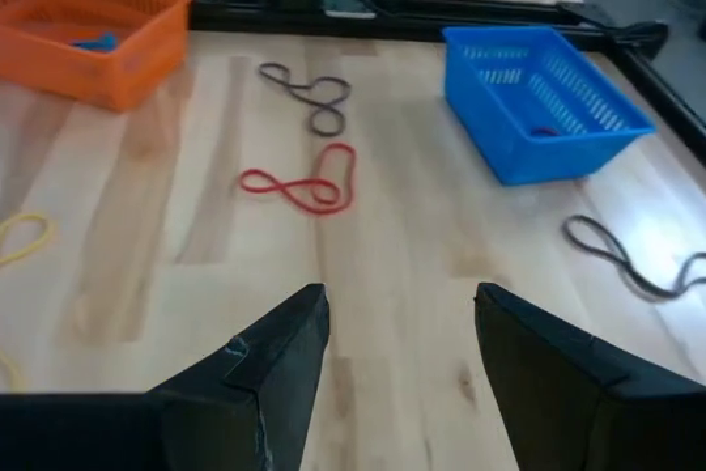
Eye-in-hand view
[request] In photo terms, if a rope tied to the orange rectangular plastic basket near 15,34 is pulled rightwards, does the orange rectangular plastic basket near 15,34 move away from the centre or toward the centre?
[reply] Toward the centre
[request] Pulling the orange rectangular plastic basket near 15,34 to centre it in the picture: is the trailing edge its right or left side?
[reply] Left
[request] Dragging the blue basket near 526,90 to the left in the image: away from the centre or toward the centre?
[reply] Toward the centre
